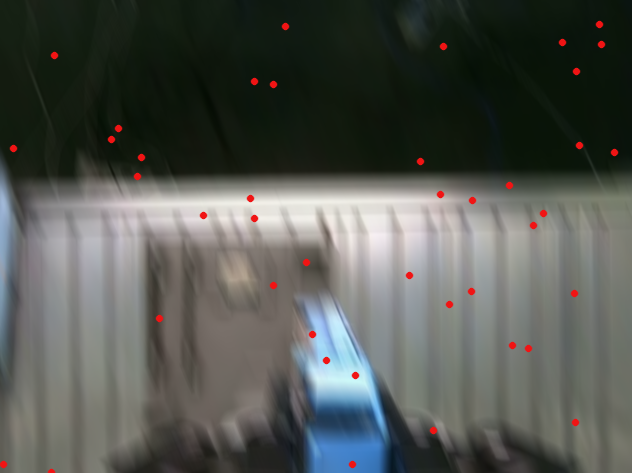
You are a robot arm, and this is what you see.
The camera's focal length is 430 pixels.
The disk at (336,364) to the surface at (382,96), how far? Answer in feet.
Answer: 4.2
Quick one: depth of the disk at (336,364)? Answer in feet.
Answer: 0.4
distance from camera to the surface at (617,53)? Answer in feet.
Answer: 4.4
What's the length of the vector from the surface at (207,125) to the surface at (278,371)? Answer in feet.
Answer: 3.3
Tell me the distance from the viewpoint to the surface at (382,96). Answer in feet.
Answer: 4.3
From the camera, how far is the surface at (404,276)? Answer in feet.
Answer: 1.6
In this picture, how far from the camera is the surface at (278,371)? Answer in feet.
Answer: 1.5
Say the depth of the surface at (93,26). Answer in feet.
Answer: 4.2
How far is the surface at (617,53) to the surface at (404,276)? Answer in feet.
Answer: 4.4
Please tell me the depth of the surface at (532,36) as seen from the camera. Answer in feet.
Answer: 4.4
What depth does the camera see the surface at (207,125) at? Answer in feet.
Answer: 4.3
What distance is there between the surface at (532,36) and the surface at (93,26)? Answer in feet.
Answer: 4.4
